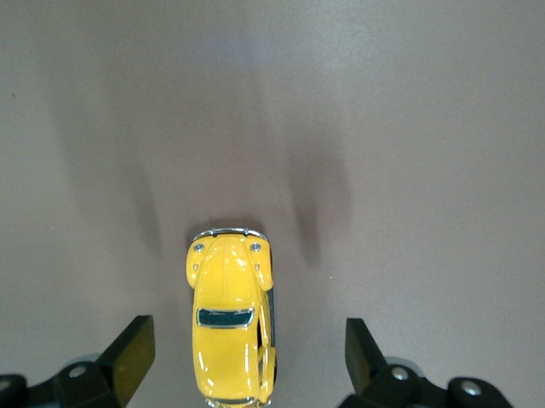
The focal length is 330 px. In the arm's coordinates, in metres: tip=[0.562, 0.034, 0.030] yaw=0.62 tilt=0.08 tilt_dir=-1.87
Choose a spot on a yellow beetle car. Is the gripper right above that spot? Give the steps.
Yellow beetle car: pixel (227, 263)
Spot straight below the gripper: (253, 324)
Offset right in the image ≈ -0.013 m
Offset up in the image ≈ 0.030 m
Image right, in the arm's axes = (cos(yaw), sin(yaw)) = (cos(0.62), sin(0.62)) = (0.814, 0.581)
Image up, in the arm's axes = (-sin(yaw), cos(yaw)) = (-0.581, 0.814)
Move = offset right · image right + offset up · image up = -0.013 · (0.814, 0.581) + 0.030 · (-0.581, 0.814) = (-0.028, 0.017) m
New position = tip + move = (0.562, 0.034) + (-0.028, 0.017) = (0.534, 0.051) m
Length of the move = √((-0.028)² + 0.017²) = 0.033 m
Lined up (within 0.02 m)? 0.033 ≥ 0.02, so no
